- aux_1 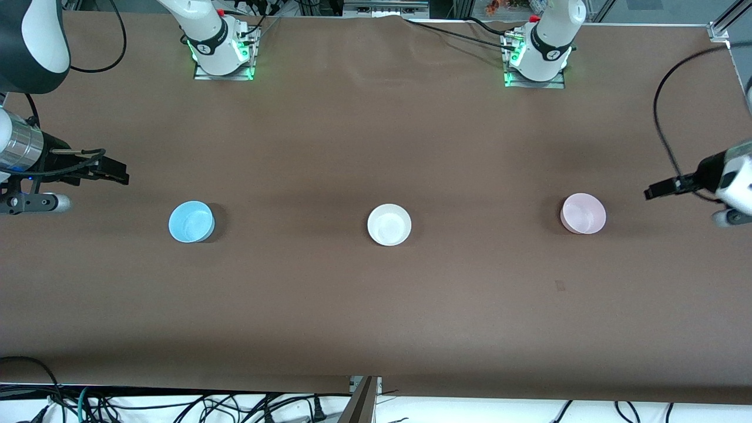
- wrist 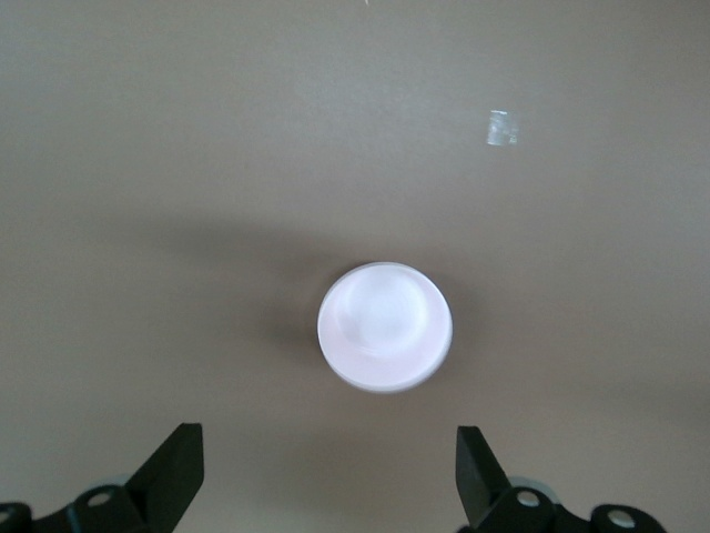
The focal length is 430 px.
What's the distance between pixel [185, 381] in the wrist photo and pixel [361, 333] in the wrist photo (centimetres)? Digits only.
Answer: 18.8
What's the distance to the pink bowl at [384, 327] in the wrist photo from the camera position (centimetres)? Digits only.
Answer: 42.7
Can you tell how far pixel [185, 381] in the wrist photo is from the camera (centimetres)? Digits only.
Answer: 44.0
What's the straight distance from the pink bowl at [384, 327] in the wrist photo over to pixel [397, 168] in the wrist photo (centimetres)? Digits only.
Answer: 15.3
